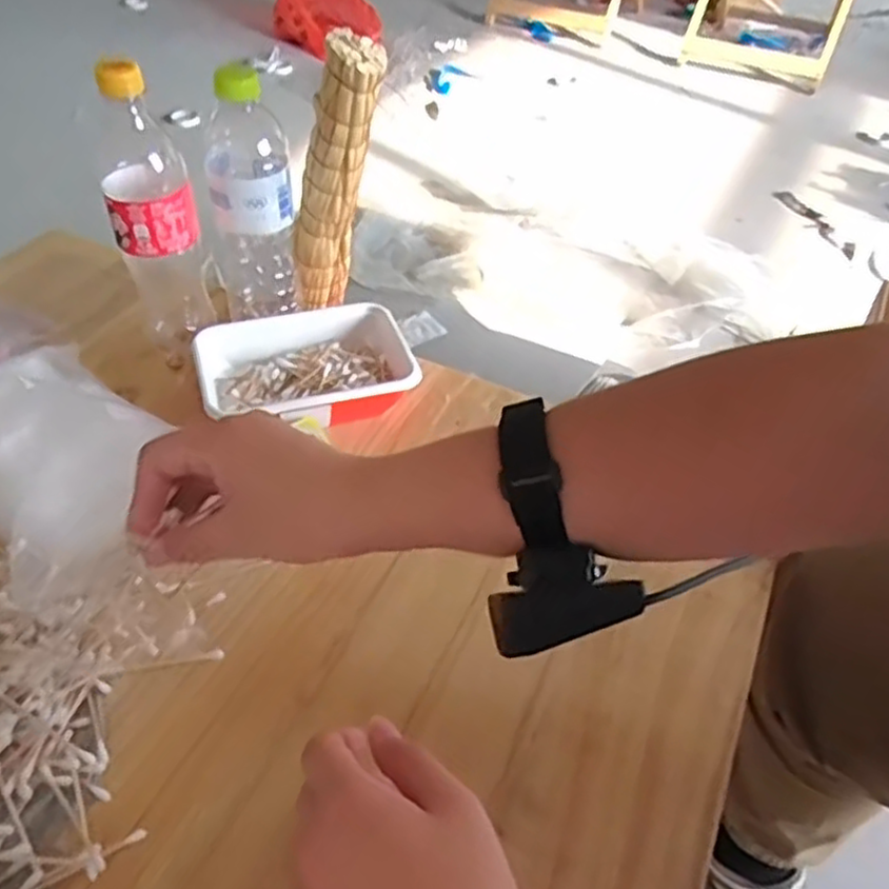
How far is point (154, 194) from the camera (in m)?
0.560
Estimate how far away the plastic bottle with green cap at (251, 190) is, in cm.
61.8
